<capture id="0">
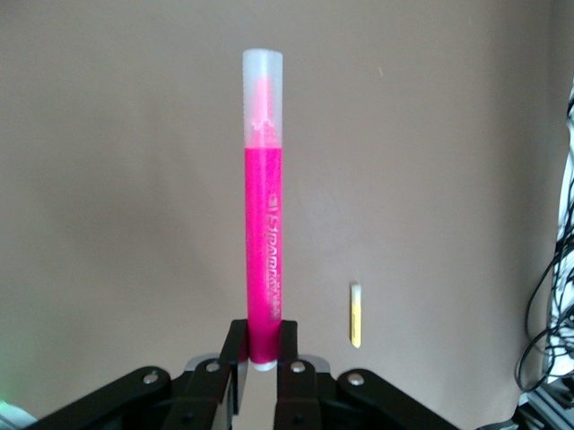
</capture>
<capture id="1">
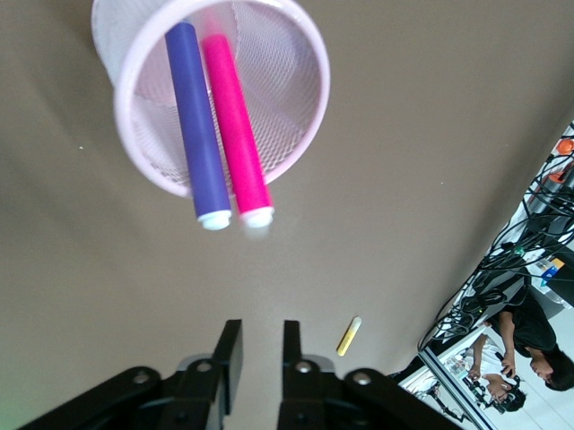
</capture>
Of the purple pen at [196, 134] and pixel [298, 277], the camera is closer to the purple pen at [196, 134].
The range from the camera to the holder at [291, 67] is 16.8cm.
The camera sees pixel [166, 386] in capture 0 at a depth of 11.0cm.
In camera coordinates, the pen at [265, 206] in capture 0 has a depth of 13.0cm.
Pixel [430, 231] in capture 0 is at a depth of 56.5cm.
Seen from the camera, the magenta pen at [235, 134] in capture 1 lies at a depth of 14.9cm.
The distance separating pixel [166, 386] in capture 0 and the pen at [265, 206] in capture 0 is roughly 6.9cm.
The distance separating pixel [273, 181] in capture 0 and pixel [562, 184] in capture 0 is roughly 68.6cm.
